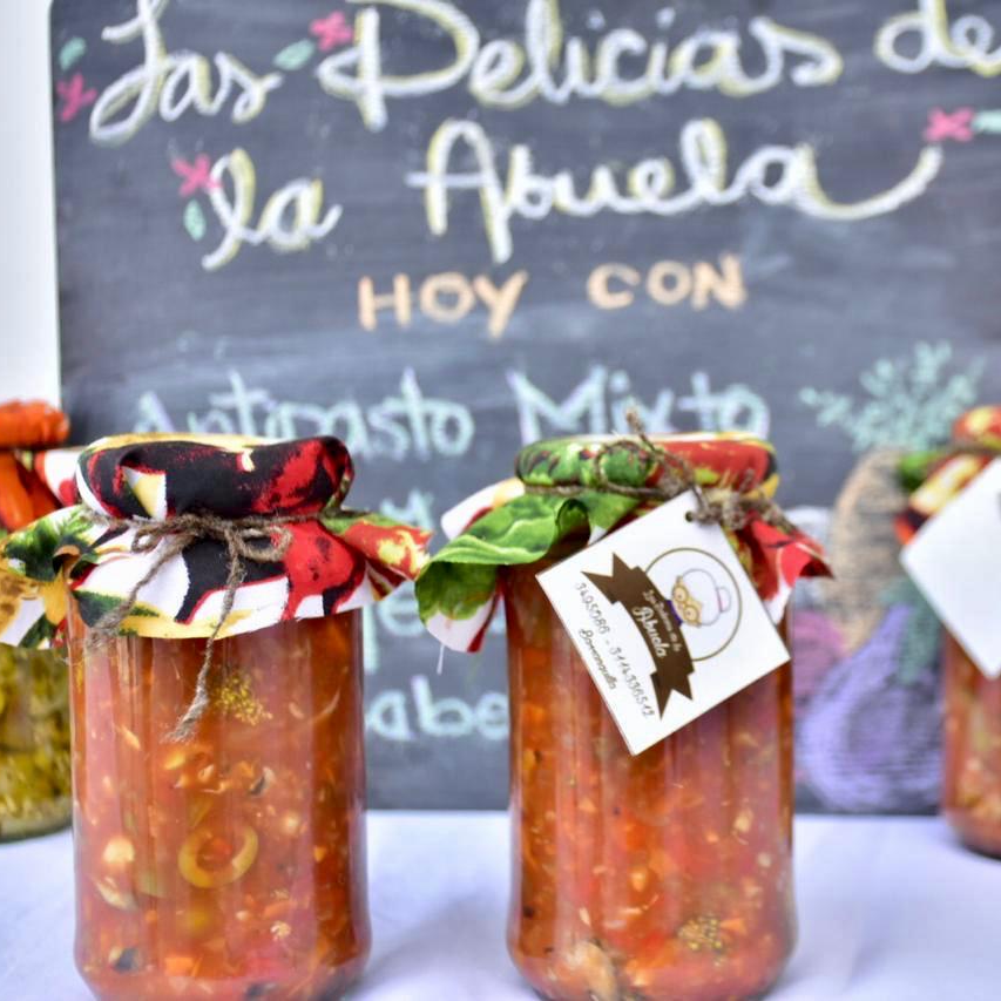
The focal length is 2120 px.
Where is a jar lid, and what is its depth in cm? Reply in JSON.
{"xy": [212, 475], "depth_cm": 53.0}
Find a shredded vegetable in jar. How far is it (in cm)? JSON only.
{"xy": [209, 707], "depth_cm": 53.5}
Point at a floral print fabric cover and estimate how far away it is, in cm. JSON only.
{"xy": [203, 570], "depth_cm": 53.0}
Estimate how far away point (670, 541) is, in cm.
54.6
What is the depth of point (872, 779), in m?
0.711
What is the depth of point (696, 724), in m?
0.546
